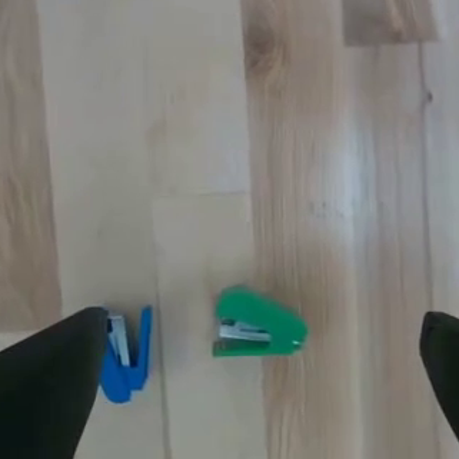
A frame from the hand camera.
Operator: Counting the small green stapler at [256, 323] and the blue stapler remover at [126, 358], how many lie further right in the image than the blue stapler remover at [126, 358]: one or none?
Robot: One.
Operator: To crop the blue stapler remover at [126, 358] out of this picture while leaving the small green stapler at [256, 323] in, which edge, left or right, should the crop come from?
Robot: Left.
